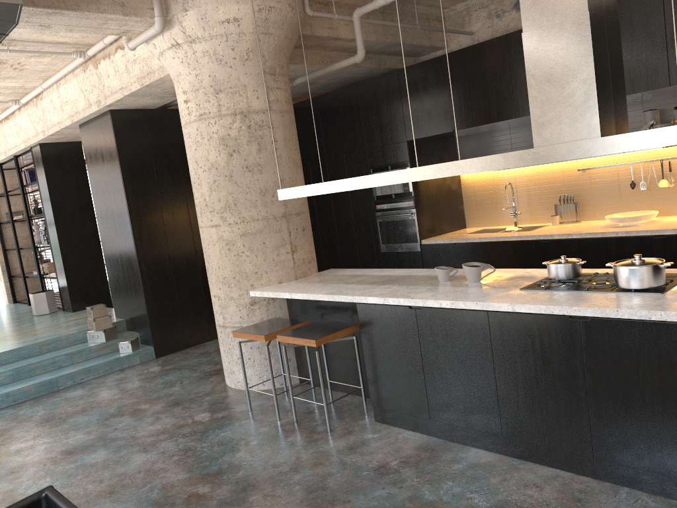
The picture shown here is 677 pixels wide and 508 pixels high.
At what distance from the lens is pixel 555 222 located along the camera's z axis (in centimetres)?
671

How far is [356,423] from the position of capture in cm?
433

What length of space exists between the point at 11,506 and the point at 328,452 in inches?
82.7

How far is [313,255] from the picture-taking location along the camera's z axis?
5.67 m

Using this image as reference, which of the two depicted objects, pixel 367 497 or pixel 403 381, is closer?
pixel 367 497

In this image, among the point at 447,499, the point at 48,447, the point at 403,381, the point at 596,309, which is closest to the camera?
the point at 596,309

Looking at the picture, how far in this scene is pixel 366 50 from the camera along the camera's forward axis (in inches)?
280

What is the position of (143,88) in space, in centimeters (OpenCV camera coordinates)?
(-200, -169, 601)

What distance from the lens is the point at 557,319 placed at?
3.11 m

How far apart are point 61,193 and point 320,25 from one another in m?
5.05

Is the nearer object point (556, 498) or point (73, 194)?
point (556, 498)

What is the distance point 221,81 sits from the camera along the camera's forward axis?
510 centimetres

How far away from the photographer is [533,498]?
9.99 ft

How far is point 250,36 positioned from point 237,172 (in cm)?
117

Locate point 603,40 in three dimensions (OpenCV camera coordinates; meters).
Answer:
(1.41, -1.13, 3.11)

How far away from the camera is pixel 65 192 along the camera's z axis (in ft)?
29.1

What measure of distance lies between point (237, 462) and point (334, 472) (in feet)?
2.46

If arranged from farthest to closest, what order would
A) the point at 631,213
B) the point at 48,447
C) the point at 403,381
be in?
the point at 631,213 → the point at 48,447 → the point at 403,381

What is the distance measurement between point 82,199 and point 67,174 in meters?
0.43

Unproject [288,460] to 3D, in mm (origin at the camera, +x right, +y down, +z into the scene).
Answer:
(-332, 1370, 3901)

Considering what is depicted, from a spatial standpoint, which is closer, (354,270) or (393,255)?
(354,270)

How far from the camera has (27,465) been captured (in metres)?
4.44

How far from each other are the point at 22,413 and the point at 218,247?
2.61 m
